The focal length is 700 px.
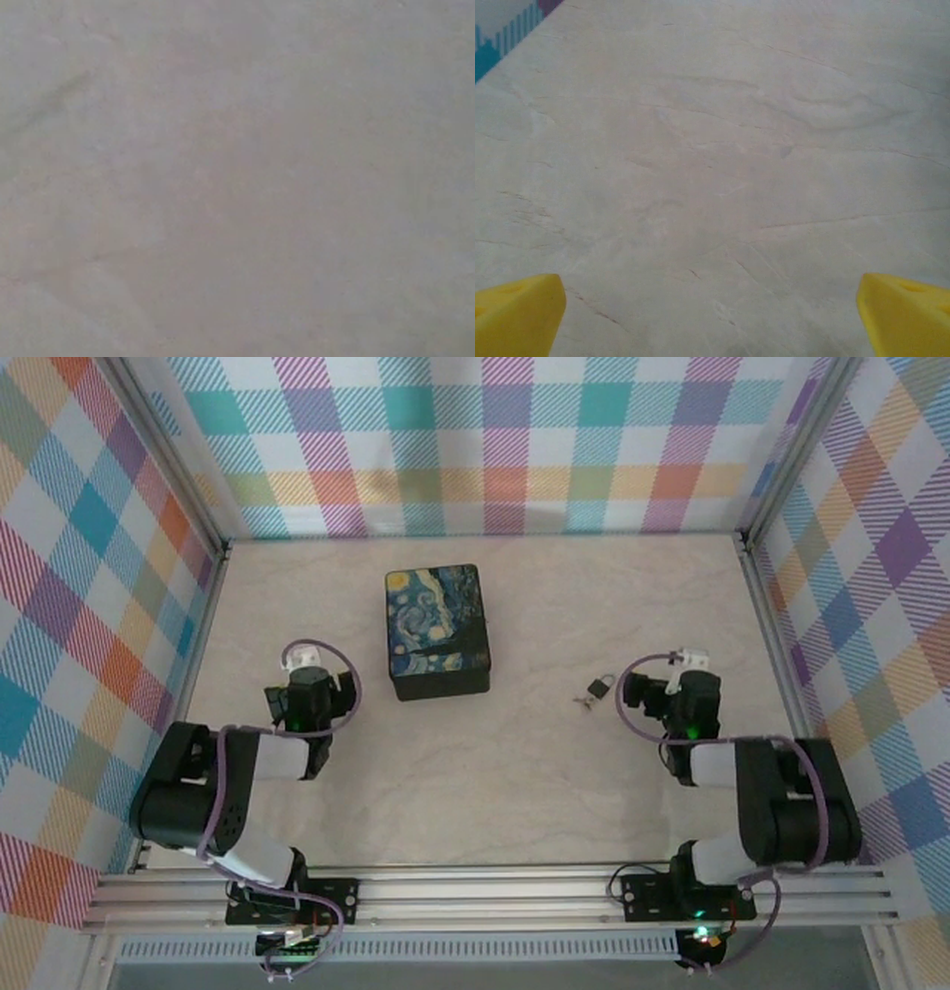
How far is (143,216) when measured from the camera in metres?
0.18

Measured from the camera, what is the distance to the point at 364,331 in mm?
162

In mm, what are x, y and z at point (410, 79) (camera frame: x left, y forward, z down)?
(-48, 215, -28)

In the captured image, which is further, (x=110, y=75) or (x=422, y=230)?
(x=110, y=75)

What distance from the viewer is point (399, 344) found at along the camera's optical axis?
0.16m

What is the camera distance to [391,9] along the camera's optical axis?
0.24 meters

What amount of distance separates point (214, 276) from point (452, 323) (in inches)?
2.15

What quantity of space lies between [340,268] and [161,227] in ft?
0.15

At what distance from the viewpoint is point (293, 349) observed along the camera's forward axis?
0.16 m

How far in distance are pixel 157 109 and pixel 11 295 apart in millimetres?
72

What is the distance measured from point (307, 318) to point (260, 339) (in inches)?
0.49

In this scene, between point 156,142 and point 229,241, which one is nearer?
point 229,241

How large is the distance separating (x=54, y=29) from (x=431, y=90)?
0.12 meters

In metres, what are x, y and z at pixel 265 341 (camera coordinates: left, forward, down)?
(-0.006, 0.159, 0.037)

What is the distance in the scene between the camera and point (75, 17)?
0.783 ft

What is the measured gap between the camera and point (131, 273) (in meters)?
0.17

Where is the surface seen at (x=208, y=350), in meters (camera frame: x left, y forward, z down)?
(0.007, 0.158, 0.039)

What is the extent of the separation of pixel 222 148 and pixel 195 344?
0.199 ft

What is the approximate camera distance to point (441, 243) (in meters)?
0.18

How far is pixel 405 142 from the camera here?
0.652ft

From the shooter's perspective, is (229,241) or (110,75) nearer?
(229,241)
